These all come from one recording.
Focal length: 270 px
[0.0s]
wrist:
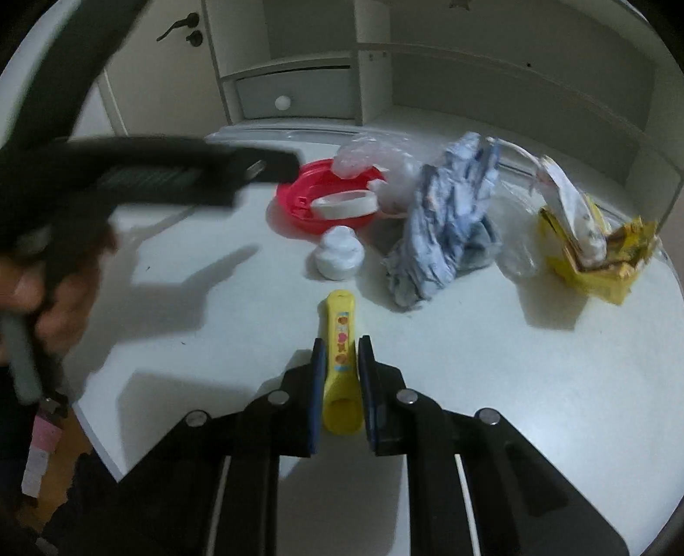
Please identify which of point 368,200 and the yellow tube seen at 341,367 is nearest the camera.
the yellow tube seen at 341,367

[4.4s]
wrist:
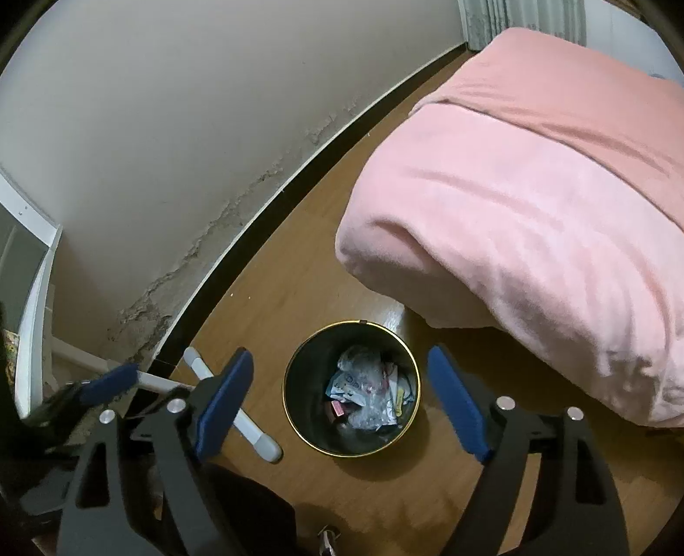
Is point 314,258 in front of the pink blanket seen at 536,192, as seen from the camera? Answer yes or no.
no

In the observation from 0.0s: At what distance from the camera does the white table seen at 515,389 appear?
approximately 11.2 cm

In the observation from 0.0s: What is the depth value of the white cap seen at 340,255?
approximately 16.1 cm

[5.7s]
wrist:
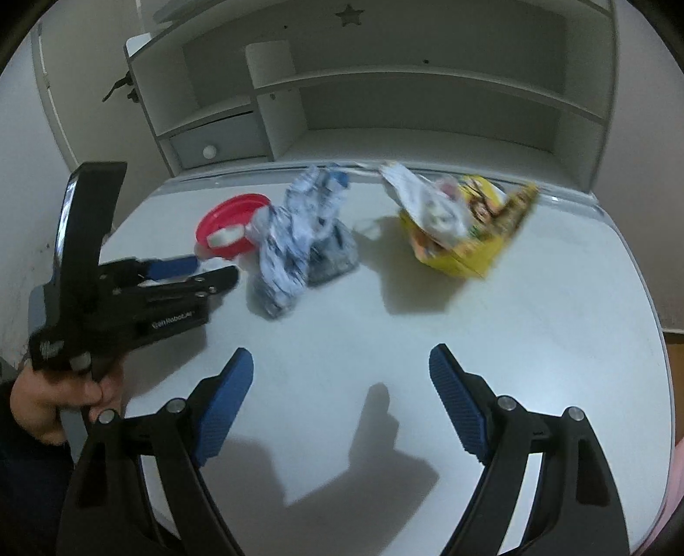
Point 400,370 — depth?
approximately 16.4 cm

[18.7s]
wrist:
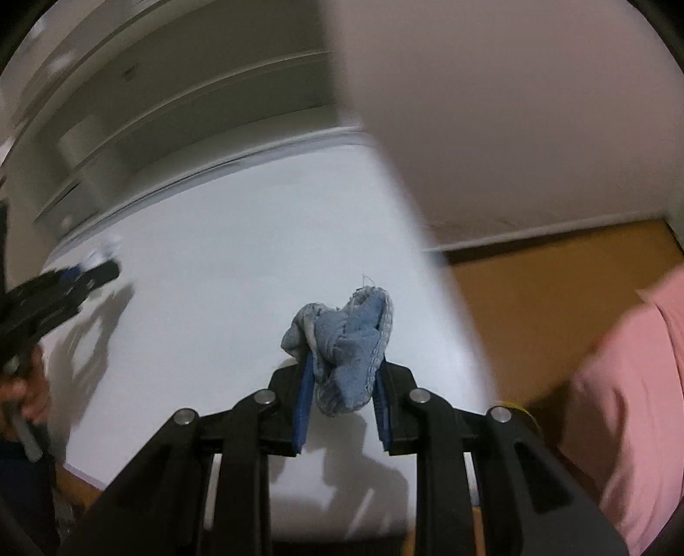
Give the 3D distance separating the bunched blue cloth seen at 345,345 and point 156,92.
approximately 63.0 cm

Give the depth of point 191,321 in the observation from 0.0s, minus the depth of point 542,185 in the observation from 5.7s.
-13.7 cm

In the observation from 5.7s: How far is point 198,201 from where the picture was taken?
approximately 38.3 cm

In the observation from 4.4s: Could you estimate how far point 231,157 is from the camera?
approximately 75.7 cm

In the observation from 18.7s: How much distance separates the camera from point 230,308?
approximately 19.4 cm

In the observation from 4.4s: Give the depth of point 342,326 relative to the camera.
approximately 49.6 cm

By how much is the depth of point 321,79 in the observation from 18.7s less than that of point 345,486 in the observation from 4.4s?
12.8 cm

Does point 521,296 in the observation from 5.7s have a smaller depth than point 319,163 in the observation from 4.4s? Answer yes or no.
yes

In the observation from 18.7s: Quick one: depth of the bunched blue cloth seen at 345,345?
approximately 9.5 cm

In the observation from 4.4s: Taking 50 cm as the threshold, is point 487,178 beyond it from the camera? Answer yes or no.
no

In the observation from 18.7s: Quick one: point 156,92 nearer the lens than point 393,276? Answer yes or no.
no

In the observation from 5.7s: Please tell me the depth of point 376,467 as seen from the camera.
approximately 12.4 cm

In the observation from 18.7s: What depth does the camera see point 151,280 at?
approximately 22.6 cm

